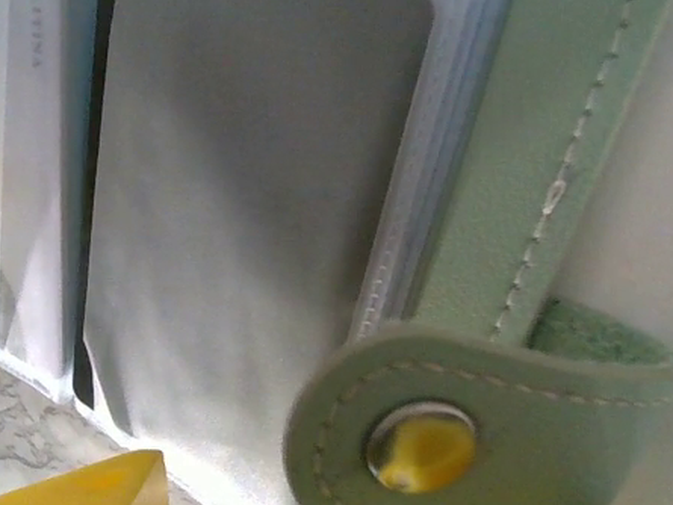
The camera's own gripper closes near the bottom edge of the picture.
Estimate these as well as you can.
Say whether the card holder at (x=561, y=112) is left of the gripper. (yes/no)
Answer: no
